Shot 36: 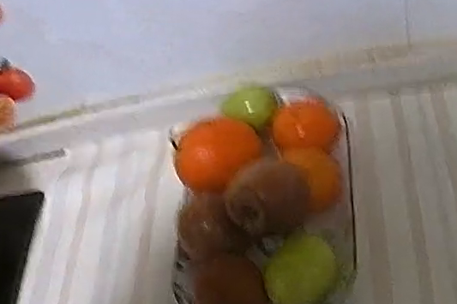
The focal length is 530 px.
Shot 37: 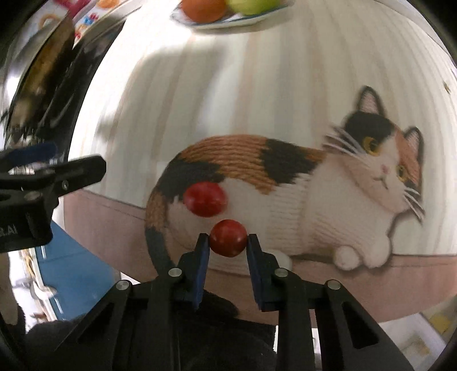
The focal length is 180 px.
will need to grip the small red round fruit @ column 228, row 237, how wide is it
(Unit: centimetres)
Roughly 2.4 centimeters
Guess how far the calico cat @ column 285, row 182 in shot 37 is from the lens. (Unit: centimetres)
Roughly 12.6 centimeters
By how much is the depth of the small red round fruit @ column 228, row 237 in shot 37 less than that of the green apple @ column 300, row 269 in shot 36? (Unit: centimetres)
29.1 centimeters
